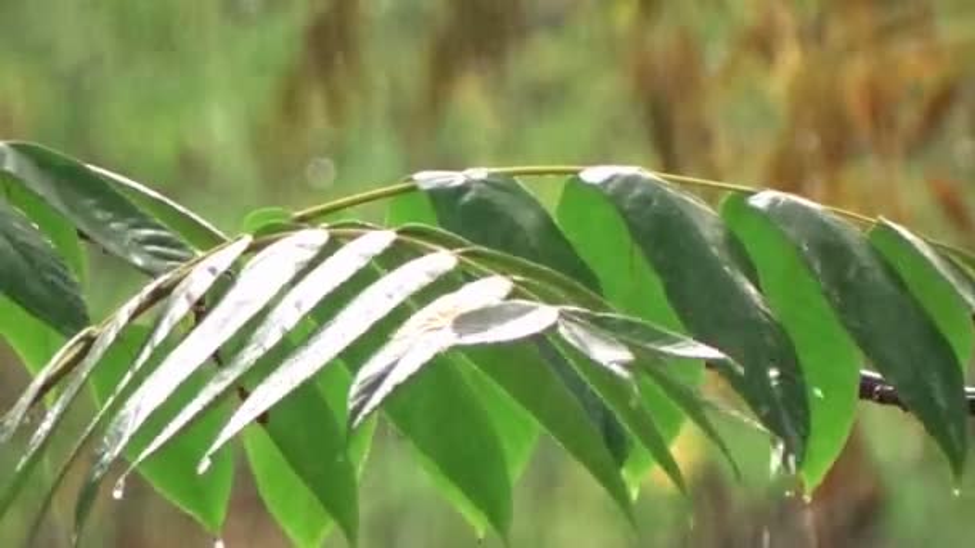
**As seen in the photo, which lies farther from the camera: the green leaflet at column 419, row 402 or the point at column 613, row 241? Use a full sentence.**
Measured from the camera, the farther of the green leaflet at column 419, row 402 and the point at column 613, row 241 is the point at column 613, row 241.

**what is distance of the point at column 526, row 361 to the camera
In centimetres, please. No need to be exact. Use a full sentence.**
From where the picture was taken, the point at column 526, row 361 is about 69 centimetres away.

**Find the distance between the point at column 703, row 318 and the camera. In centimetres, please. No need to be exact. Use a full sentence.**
The camera sees the point at column 703, row 318 at a depth of 79 centimetres.

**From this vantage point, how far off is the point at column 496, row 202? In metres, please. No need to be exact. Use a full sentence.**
From where the picture was taken, the point at column 496, row 202 is about 0.84 metres away.

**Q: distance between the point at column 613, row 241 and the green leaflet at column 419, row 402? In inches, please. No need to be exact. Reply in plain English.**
Straight-line distance, the point at column 613, row 241 to the green leaflet at column 419, row 402: 6 inches.

